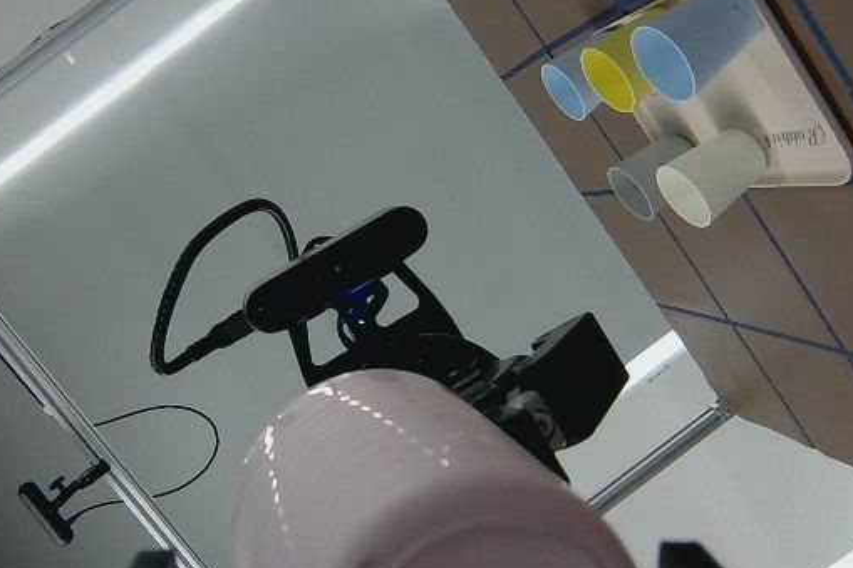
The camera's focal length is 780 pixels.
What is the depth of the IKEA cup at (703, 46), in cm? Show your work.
Physical span ≈ 6.5 cm
Endpoints: (679, 4), (718, 73)
Apparent span = √((718 − 679)² + (73 − 4)²) = 79 px
Distance from the camera = focal length × physical span ÷ apparent span = 780 × 6.5 ÷ 79 = 64.2 cm
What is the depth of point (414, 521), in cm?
12.3
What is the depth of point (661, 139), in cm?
91.1
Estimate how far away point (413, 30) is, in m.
2.405
